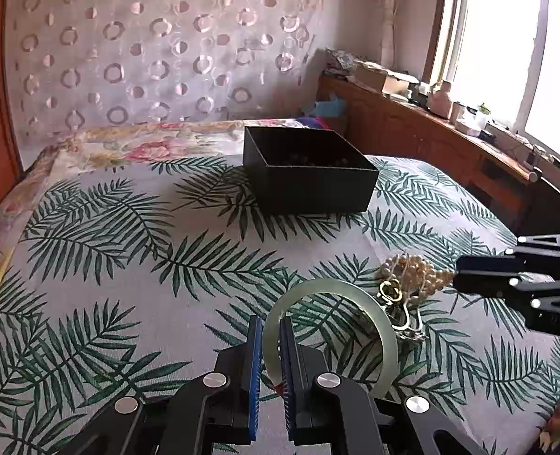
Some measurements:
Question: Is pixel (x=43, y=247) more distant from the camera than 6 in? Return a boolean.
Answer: True

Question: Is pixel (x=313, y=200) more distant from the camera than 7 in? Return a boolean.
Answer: True

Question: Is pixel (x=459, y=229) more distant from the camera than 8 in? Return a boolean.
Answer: True

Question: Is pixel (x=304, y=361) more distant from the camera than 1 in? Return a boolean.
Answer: True

